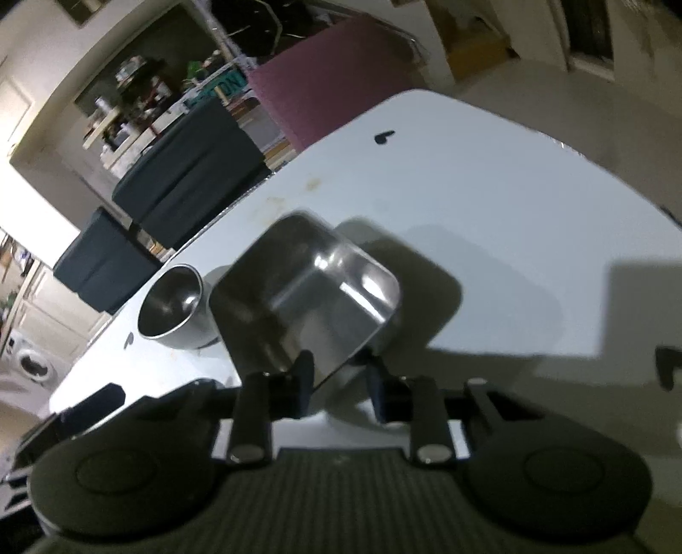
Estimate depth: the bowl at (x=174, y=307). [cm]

30.0 cm.

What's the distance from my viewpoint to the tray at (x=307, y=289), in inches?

8.1 in.

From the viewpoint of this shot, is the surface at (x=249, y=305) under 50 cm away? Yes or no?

Yes.

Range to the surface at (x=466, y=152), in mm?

250 mm.

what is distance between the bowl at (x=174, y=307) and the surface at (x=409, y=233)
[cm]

24.3 cm.

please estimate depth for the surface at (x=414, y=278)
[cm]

21.0 cm.

